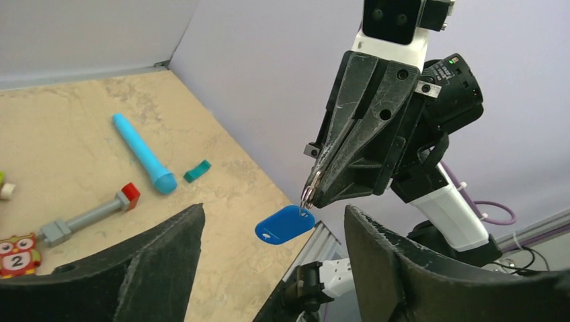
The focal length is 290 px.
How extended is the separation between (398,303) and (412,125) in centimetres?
18.1

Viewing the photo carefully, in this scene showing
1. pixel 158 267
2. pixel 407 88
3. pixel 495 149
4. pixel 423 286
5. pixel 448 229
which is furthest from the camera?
pixel 495 149

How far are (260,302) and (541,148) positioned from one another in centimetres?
69.4

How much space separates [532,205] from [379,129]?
2.210ft

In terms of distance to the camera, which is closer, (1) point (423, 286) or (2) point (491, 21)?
(1) point (423, 286)

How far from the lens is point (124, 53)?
31.28 inches

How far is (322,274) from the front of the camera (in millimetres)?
606

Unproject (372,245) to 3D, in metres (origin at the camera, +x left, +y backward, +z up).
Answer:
(-0.029, -0.101, -0.029)

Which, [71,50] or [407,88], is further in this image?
[71,50]

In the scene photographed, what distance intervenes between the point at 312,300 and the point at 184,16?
0.853 meters

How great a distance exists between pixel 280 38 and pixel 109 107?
477 millimetres

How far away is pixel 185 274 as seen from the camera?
0.388ft

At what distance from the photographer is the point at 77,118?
64.9cm

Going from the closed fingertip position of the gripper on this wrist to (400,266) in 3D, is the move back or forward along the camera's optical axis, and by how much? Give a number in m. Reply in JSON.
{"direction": "back", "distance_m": 0.071}

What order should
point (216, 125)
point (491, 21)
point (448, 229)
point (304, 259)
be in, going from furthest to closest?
point (216, 125)
point (304, 259)
point (491, 21)
point (448, 229)

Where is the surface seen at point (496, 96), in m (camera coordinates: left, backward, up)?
(-0.437, -0.603, 0.141)

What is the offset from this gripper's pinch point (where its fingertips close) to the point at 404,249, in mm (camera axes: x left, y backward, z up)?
(-43, 60, -2)

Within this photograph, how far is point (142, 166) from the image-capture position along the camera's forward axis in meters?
0.679

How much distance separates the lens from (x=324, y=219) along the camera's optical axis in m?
0.947

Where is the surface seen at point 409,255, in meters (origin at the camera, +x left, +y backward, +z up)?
(-0.035, -0.084, -0.027)

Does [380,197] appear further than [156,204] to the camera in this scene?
Yes

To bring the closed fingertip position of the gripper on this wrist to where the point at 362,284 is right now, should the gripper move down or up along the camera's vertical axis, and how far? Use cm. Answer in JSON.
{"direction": "down", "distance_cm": 2.3}

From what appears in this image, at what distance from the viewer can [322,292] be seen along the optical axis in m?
0.590

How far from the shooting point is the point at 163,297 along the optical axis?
0.097 metres

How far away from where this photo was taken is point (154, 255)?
91 millimetres

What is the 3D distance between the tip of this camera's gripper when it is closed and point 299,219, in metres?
0.031
